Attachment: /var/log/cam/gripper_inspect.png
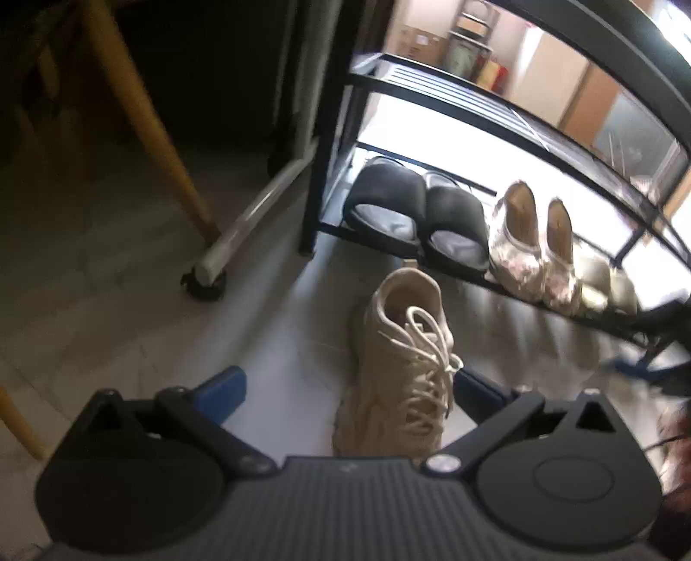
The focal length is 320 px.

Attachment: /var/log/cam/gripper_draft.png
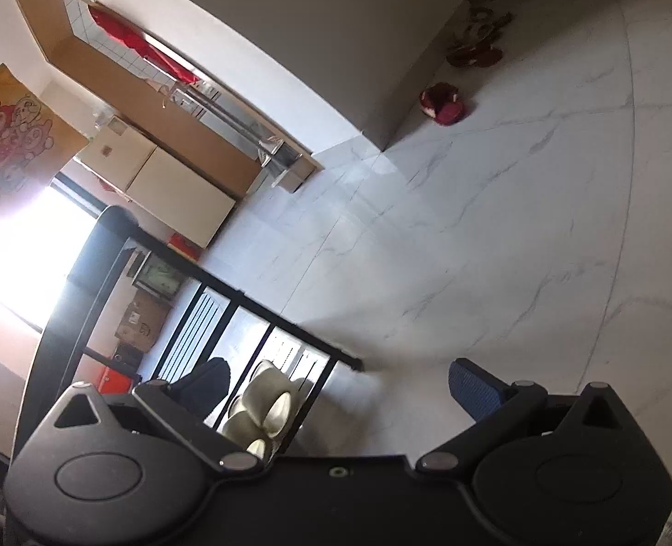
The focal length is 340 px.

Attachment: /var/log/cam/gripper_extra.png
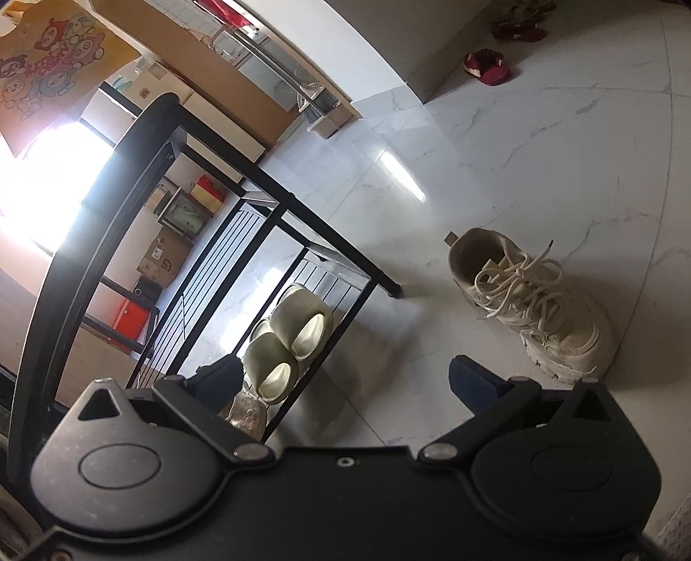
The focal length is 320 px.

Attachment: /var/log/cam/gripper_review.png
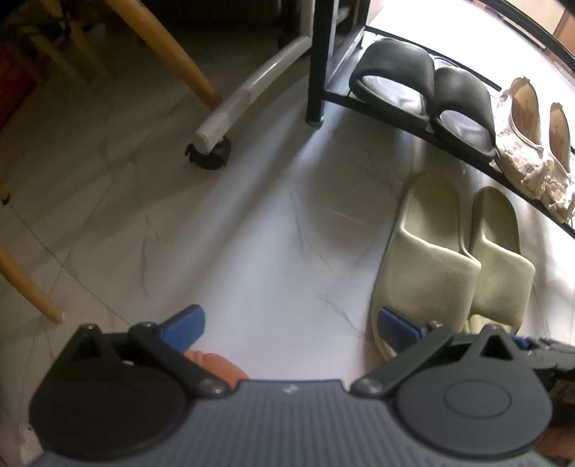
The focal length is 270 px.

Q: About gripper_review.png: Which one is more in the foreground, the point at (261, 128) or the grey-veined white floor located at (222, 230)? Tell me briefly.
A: The grey-veined white floor located at (222, 230) is the nearer one.
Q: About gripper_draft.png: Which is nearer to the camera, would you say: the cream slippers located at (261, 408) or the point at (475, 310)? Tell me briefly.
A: Closer: the point at (475, 310)
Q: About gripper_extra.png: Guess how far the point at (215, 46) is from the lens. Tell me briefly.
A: About 79.6 inches.
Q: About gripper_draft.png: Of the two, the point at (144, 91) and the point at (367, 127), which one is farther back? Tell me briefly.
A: The point at (144, 91) is deeper.
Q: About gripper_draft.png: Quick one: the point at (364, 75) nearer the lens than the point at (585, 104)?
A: no
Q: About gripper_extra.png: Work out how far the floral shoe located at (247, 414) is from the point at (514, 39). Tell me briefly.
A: Roughly 53.0 inches.
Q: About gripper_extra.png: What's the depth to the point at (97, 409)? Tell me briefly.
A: It's about 2.6 inches away.
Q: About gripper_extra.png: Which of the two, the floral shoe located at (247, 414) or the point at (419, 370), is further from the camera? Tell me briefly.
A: The floral shoe located at (247, 414).
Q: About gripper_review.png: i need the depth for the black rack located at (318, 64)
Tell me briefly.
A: The camera is 9.6 inches from the black rack located at (318, 64).
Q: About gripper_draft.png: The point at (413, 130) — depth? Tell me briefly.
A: 38.7 inches from the camera.
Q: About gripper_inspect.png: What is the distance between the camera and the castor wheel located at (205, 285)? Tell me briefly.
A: I'd estimate 12.5 inches.
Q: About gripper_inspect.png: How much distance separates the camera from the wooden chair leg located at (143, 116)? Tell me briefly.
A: Roughly 9.3 inches from the viewpoint.
